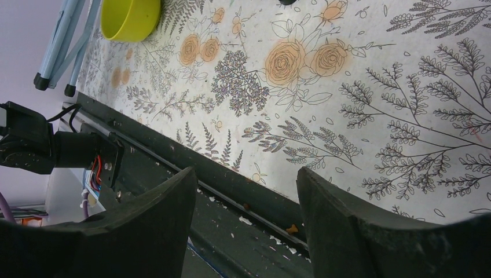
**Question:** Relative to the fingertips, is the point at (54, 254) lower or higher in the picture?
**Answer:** In the picture, the point at (54, 254) appears lower than the fingertips.

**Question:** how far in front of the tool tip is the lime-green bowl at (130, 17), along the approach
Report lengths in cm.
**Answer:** 24.9 centimeters.

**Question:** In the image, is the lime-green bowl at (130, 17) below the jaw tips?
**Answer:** No.

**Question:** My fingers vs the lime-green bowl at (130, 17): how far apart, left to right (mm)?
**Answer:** Maybe 152 millimeters left.

